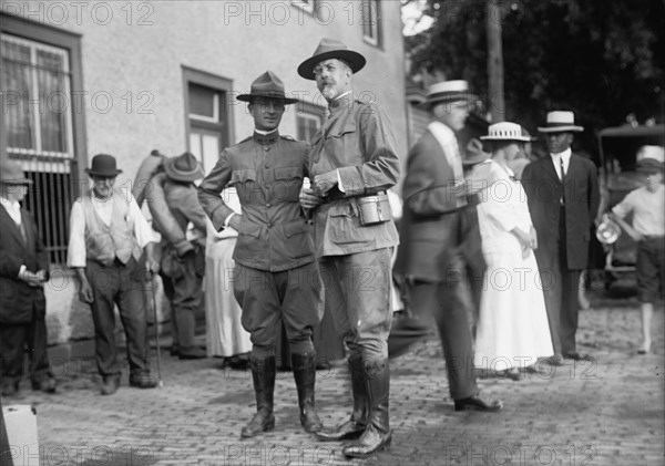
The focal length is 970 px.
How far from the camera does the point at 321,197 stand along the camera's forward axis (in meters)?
5.78

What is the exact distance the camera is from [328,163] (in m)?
5.77

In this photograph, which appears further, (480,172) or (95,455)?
(480,172)

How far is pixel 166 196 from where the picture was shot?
9.96 metres

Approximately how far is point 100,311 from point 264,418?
8.62ft

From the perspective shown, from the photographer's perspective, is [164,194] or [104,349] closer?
[104,349]

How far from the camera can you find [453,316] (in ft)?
21.6

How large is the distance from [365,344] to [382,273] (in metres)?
0.43

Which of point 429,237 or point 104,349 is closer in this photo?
point 429,237

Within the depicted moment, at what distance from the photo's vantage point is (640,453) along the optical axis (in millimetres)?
5453

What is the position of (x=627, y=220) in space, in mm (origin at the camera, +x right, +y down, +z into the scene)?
(3032, -125, 10000)

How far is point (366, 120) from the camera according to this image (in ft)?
18.7

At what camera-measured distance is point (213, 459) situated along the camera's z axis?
5.58 metres

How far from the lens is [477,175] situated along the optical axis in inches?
252

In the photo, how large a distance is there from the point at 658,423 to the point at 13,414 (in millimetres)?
3929

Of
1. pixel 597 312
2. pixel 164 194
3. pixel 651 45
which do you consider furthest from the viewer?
pixel 651 45

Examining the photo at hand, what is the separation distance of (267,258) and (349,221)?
74cm

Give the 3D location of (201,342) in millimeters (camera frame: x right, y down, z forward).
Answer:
(-1437, 1200, 10656)

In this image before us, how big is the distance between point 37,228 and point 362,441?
182 inches

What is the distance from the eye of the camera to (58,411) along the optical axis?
7340 millimetres

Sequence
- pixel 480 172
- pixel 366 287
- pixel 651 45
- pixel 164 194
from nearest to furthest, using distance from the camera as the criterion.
pixel 366 287, pixel 480 172, pixel 164 194, pixel 651 45

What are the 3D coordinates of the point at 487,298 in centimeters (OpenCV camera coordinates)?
(124, 52, 779)

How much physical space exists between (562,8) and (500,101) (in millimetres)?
7155
